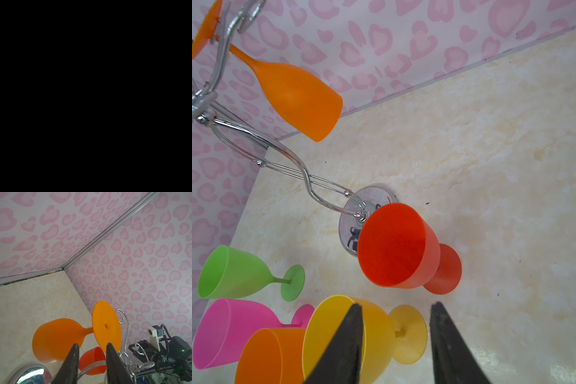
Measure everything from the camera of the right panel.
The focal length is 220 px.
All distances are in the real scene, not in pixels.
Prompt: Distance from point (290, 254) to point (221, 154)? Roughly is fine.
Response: about 511 mm

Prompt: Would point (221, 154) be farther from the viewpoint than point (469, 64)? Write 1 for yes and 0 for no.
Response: 1

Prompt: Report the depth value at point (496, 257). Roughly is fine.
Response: about 312 mm

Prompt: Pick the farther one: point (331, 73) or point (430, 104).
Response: point (331, 73)

